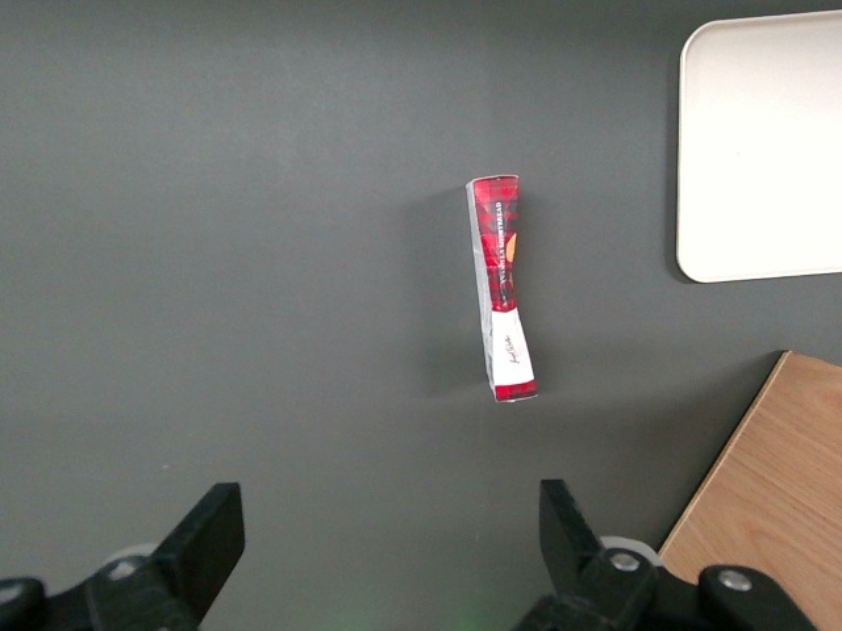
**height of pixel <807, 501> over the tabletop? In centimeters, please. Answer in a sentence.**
It's 13.1 cm up.

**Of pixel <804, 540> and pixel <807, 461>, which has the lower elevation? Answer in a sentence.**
Pixel <807, 461> is lower.

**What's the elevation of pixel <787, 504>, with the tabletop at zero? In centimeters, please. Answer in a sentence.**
Its height is 11.7 cm.

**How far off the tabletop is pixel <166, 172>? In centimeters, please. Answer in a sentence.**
Its height is 0.0 cm.

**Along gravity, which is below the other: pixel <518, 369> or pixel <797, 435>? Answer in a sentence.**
Pixel <797, 435> is lower.

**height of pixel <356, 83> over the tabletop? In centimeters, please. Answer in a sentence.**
It's 0.0 cm up.

